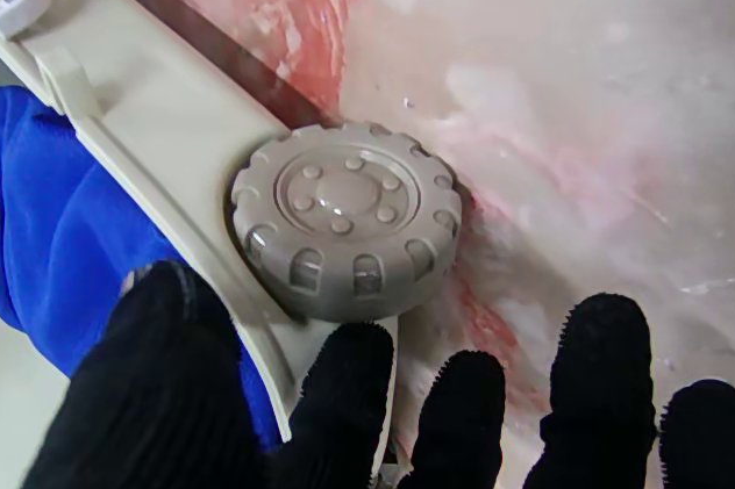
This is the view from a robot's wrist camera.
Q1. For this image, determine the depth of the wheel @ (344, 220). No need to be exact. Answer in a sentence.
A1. The range from the camera to the wheel @ (344, 220) is 15 centimeters.

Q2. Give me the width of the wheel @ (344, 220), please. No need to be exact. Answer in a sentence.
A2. The estimated width of the wheel @ (344, 220) is 6 centimeters.

